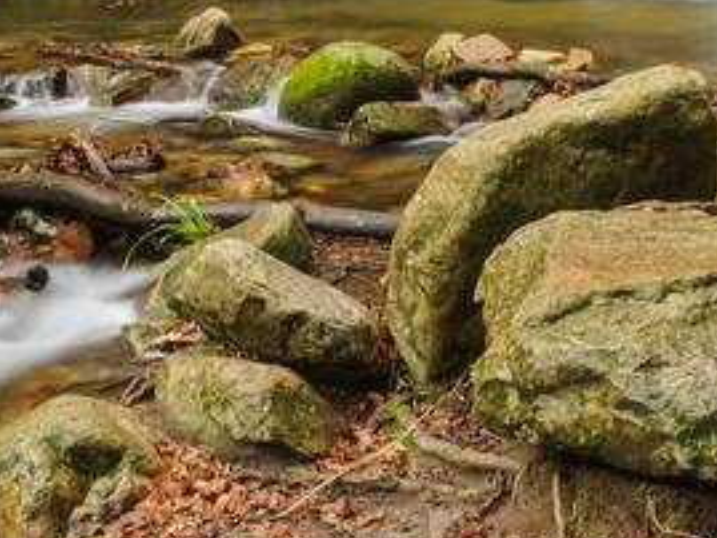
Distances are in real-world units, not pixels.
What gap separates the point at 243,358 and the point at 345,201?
281 cm

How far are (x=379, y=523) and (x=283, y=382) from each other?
878 mm

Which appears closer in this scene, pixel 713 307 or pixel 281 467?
pixel 713 307

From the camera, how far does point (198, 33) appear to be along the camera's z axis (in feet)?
39.4

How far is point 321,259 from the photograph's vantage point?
6377 mm

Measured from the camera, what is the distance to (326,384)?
5.12 m

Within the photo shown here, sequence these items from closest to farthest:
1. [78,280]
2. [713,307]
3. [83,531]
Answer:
[713,307] → [83,531] → [78,280]

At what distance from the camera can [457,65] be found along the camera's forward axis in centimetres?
1000

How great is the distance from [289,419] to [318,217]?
2.11 m

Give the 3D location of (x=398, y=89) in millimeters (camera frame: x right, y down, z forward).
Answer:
(358, -1598, 9527)

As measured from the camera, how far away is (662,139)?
15.5 ft

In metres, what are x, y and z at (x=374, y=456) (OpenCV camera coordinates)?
(0.07, 0.77, 4.59)

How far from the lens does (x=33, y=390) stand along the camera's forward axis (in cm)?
571

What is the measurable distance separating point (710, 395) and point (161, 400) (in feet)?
9.20

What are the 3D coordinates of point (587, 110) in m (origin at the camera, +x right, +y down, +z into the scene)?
(0.98, -0.68, 4.57)

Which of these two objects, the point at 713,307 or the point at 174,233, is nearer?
the point at 713,307

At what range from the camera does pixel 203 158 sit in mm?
8668

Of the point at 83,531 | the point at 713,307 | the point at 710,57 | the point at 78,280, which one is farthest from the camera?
the point at 710,57

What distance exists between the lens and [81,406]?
4.92 metres

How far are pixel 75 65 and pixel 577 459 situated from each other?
8.93 m

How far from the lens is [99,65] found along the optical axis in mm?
11352

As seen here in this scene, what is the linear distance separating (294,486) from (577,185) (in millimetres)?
1713
